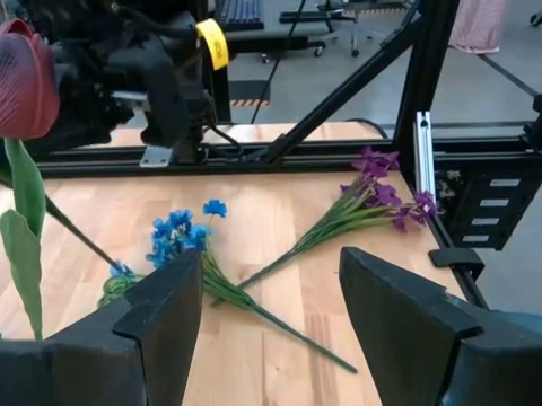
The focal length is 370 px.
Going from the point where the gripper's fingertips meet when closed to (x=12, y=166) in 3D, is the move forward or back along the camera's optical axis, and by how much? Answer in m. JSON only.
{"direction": "forward", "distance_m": 0.054}

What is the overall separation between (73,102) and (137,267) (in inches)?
11.11

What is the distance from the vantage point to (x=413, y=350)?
7.1 cm

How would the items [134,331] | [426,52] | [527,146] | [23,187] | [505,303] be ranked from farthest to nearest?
[505,303]
[527,146]
[426,52]
[23,187]
[134,331]

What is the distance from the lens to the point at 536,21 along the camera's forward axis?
13.967ft

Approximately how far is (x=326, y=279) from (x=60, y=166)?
507 mm

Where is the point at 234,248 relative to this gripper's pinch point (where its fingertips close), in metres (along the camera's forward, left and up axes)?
(0.386, 0.051, -0.042)

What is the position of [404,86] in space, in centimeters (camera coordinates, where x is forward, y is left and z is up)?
(56.8, -19.9, 17.5)

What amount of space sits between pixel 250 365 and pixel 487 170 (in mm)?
511

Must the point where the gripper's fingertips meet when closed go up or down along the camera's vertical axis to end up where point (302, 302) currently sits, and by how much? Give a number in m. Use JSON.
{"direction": "down", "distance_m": 0.096}

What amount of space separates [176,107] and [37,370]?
0.215 metres

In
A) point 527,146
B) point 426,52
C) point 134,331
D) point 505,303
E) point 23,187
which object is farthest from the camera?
point 505,303

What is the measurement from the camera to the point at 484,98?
2827 millimetres

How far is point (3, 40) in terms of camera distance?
0.132 m

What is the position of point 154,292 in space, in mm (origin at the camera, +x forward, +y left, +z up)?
(74, 24, -19)

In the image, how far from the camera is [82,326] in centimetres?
6.0

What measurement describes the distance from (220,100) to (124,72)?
128.6cm

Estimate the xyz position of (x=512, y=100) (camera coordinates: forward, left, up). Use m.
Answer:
(2.786, -1.727, 0.735)

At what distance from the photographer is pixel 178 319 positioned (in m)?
0.079

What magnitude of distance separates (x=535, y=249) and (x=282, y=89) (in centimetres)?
208.0

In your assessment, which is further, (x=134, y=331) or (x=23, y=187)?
(x=23, y=187)

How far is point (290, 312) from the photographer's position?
1.366ft

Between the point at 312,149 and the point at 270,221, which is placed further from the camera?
the point at 312,149

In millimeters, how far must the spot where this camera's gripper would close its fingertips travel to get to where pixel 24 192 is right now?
139

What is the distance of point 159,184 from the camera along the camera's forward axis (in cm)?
61.3

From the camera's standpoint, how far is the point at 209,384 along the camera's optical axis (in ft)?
1.156
